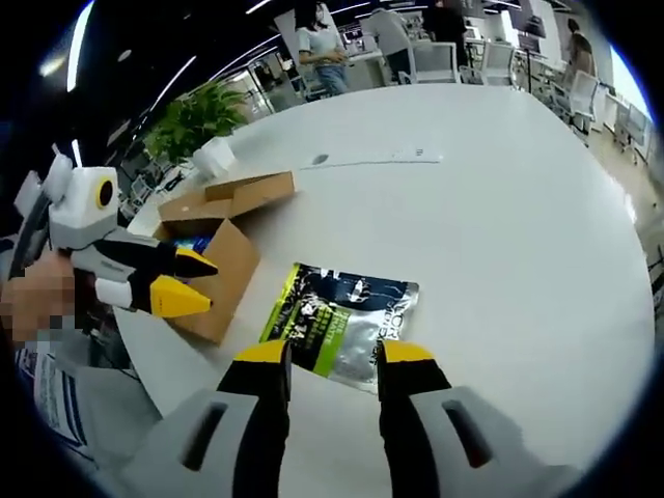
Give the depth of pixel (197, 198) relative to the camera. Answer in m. 0.484
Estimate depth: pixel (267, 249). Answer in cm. 33.8
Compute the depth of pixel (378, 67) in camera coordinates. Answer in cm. 238.1
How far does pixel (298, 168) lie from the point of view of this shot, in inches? 18.4
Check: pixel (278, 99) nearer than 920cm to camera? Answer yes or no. yes
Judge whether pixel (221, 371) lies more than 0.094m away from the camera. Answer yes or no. yes
